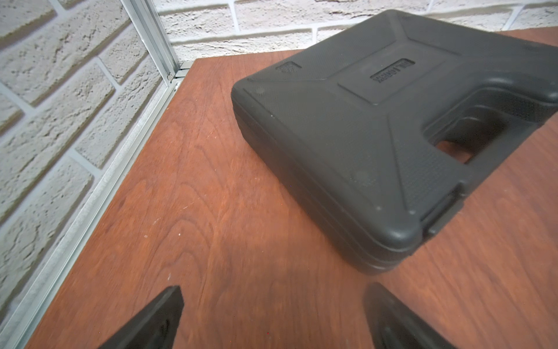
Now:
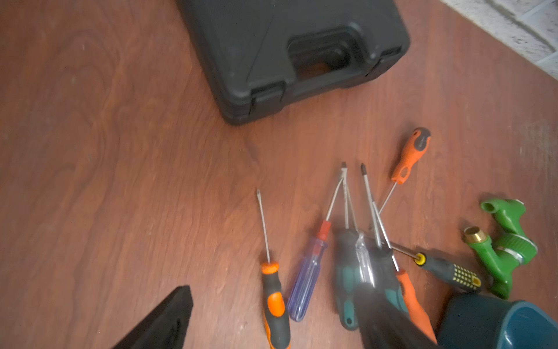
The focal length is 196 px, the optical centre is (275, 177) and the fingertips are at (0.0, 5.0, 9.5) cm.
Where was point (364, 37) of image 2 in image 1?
[517, 83]
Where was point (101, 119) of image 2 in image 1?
[198, 324]
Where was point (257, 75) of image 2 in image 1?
[416, 193]
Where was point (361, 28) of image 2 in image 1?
[506, 76]
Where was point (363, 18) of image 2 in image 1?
[497, 66]
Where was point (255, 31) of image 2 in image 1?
[374, 140]
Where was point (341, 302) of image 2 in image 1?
out of view
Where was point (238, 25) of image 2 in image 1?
[350, 143]
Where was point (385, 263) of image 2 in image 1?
out of view
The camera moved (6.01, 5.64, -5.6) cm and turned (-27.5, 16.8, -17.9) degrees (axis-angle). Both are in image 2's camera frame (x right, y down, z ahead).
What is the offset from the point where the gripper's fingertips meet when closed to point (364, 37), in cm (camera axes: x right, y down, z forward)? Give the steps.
In image 1: (517, 83)
Lens distortion: small
With the camera's turn undone = (517, 83) rotated by (27.5, -16.8, 17.9) degrees = (474, 65)
Disparity in x = 474 − 364 = 110 px
Pixels from centre = 474 − 275 = 199 px
Depth = (focal length × move right − pixels from centre × move ahead) / disparity = (196 × 6.01 − 199 × (-5.6)) / 110 = (1177.96 − (-1114.4)) / 110 = 2292.36 / 110 = 20.8 cm
Right of the camera ≈ 9.5 cm
Down from the camera ≈ -14.0 cm
Offset = (right, down, depth) − fingertips = (9.5, -14.0, 20.8) − (0.0, 5.0, 9.5) = (9.5, -19.0, 11.3) cm
Is that point where the fingertips would close? no
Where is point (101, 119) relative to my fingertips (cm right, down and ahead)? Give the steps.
In image 1: (198, 324)
Lens distortion: small, but non-square pixels can throw off triangulation
Depth ≈ 19.4 cm
Right of the camera ≈ -17.3 cm
Down from the camera ≈ -5.4 cm
Offset = (right, down, depth) − fingertips = (-17.3, -5.4, 19.4) − (0.0, 5.0, 9.5) = (-17.3, -10.4, 9.9) cm
Is that point where the fingertips would close? no
